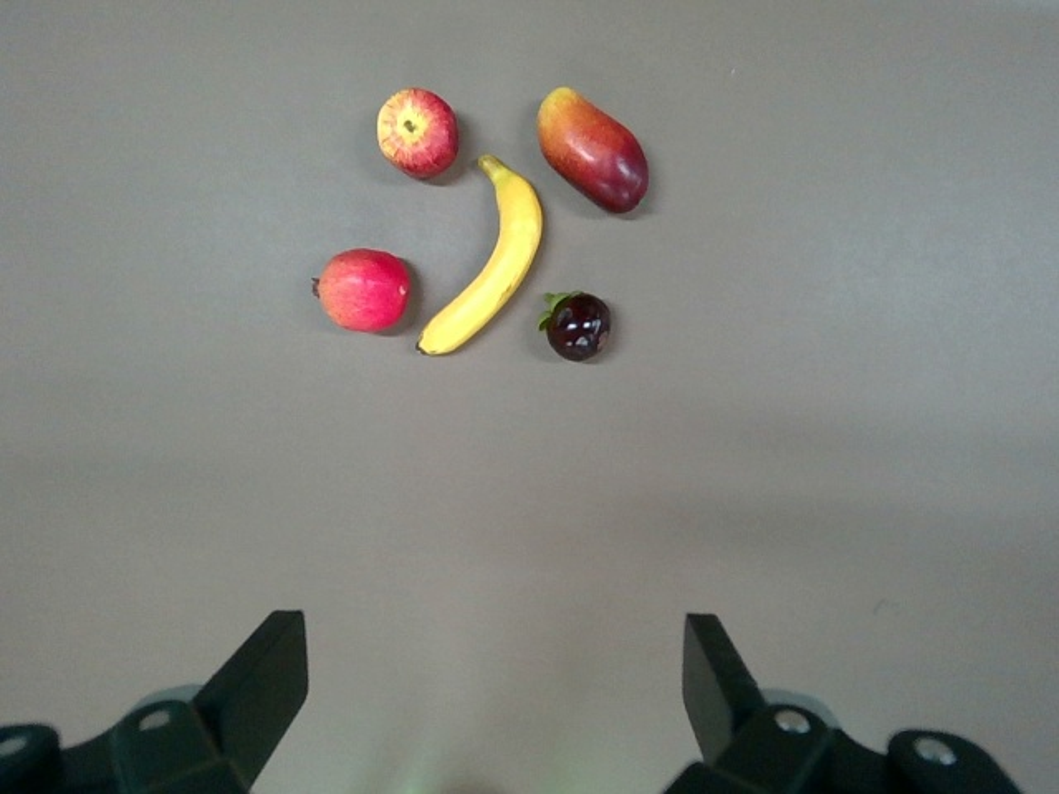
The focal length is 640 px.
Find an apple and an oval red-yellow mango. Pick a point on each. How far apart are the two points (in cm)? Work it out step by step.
Apple: at (417, 128), depth ≈ 54.1 cm
Oval red-yellow mango: at (586, 144), depth ≈ 54.1 cm
Offset across the image ≈ 14.4 cm
Depth offset = 54.1 - 54.1 = 0.0 cm
Distance = √(offset across the image² + depth offset²) = √(14.4² + 0.0²) = 14.4 cm
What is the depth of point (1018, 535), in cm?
61.5
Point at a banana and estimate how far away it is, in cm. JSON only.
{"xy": [493, 285], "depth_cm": 57.7}
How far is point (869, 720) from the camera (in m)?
0.652
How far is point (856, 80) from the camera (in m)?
0.570
